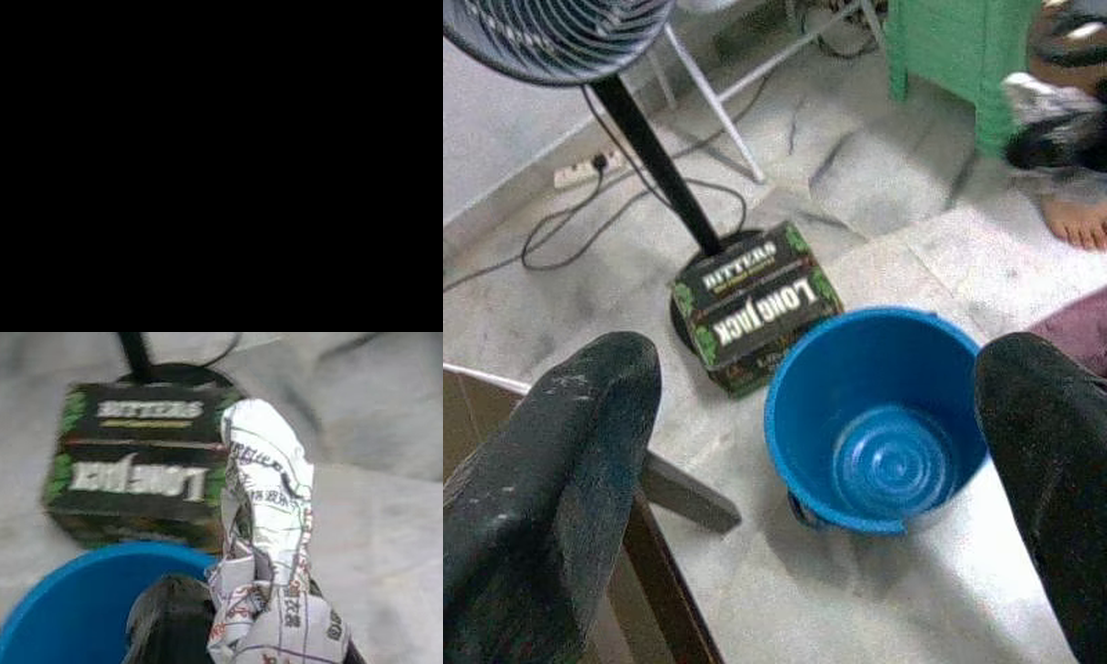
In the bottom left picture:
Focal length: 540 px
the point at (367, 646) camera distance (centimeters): 65.8
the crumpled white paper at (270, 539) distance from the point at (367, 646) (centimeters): 63.5
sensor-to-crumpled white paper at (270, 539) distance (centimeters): 7.2
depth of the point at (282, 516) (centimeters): 7.5
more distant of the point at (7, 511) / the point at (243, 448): point at (7, 511)
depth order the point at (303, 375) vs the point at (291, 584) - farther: point at (303, 375)
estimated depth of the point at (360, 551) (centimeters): 72.4
